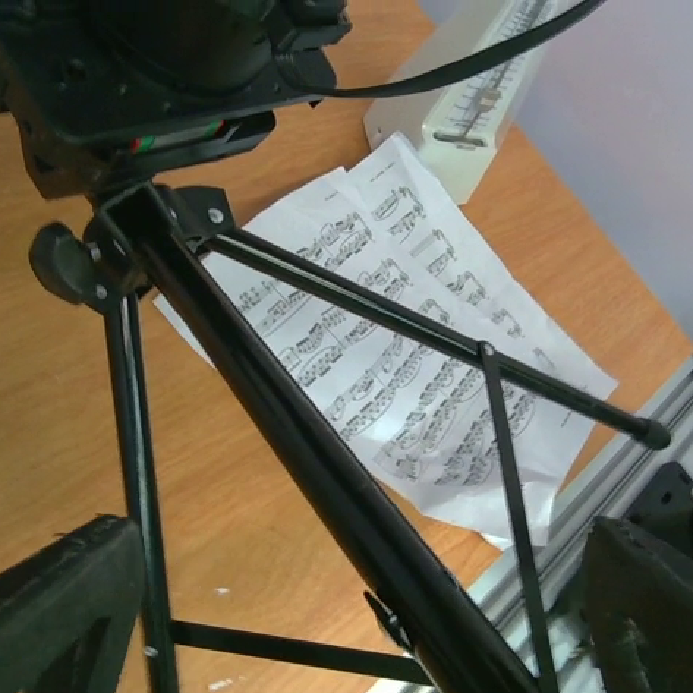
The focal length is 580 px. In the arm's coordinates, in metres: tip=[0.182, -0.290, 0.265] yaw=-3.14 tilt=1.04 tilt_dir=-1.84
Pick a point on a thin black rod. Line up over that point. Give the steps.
Thin black rod: at (122, 321)
Spot straight below the gripper: (155, 636)
Error right in the image ≈ -0.049 m
Error up in the image ≈ 0.087 m
Image right, in the arm's axes = (cos(yaw), sin(yaw)) = (cos(-3.14), sin(-3.14)) = (-1.000, -0.002)
Image up, in the arm's axes = (-sin(yaw), cos(yaw)) = (0.002, -1.000)
Move = error right × image right + error up × image up = -0.049 × (-1.000, -0.002) + 0.087 × (0.002, -1.000) = (0.049, -0.087) m
Target = tip + move = (0.182, -0.290) + (0.049, -0.087) = (0.231, -0.377) m
Length of the move = √(0.049² + (-0.087)²) = 0.100 m
Already lined up (within 0.02 m)? 0.100 ≥ 0.02, so no
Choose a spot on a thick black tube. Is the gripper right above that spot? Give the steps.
Thick black tube: at (239, 245)
Spot straight below the gripper: (155, 636)
Error right in the image ≈ -0.014 m (measured in the arm's xy plane; from this camera angle, the point appears right of the landing spot)
Error up in the image ≈ 0.130 m
Image right, in the arm's axes = (cos(yaw), sin(yaw)) = (cos(-3.14), sin(-3.14)) = (-1.000, -0.002)
Image up, in the arm's axes = (-sin(yaw), cos(yaw)) = (0.002, -1.000)
Move = error right × image right + error up × image up = -0.014 × (-1.000, -0.002) + 0.130 × (0.002, -1.000) = (0.014, -0.130) m
Target = tip + move = (0.182, -0.290) + (0.014, -0.130) = (0.196, -0.420) m
Length of the move = √(0.014² + (-0.130)²) = 0.131 m
Lined up (within 0.02 m)? 0.131 ≥ 0.02, so no
